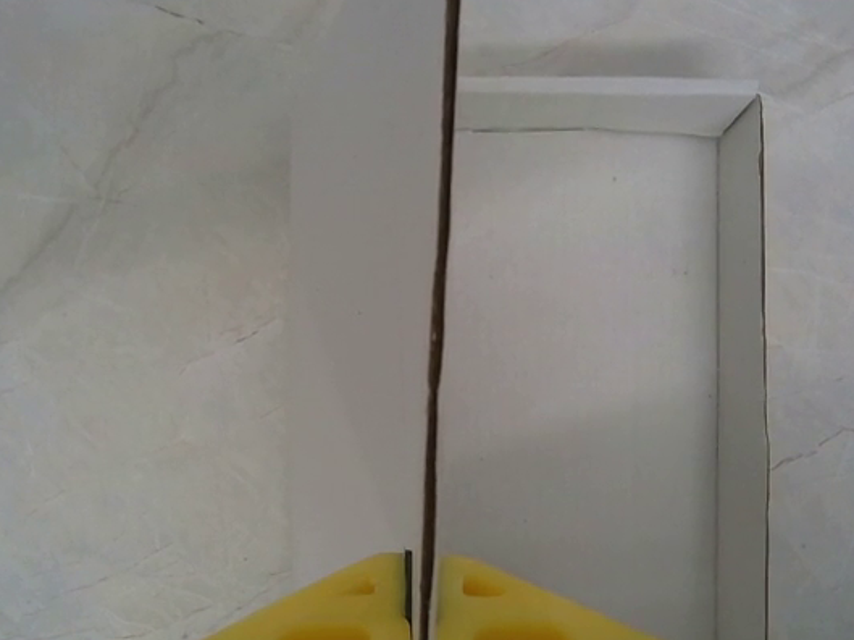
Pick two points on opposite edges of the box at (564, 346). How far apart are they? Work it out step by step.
True size: about 16.3 cm
Edges: (289, 343), (762, 349)
Apparent size = sqrt((762 - 289)^2 + (349 - 343)^2) = 473 px
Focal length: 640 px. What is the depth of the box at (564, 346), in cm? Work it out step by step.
Distance from the camera = focal length * true size / apparent size = 640 * 16.3 / 473 = 22.1 cm
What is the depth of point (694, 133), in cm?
21.4
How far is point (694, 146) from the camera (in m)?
0.21
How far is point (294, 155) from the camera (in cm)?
21.8
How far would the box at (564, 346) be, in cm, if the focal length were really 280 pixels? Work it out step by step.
Distance from the camera = focal length * true size / apparent size = 280 * 16.3 / 473 = 9.6 cm
